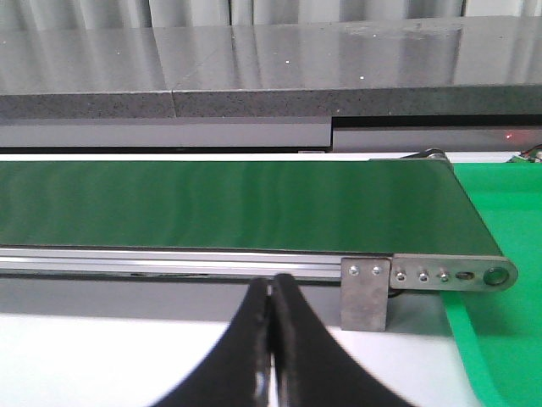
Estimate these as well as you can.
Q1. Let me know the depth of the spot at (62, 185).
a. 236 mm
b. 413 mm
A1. b. 413 mm

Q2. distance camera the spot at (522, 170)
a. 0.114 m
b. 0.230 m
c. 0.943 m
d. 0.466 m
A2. d. 0.466 m

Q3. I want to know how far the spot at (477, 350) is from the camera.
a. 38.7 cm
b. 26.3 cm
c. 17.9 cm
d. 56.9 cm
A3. b. 26.3 cm

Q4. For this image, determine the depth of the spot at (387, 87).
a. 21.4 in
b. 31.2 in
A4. a. 21.4 in

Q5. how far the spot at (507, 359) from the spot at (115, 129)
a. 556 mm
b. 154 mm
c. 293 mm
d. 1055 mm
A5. a. 556 mm

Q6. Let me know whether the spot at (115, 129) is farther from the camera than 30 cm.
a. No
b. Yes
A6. b. Yes

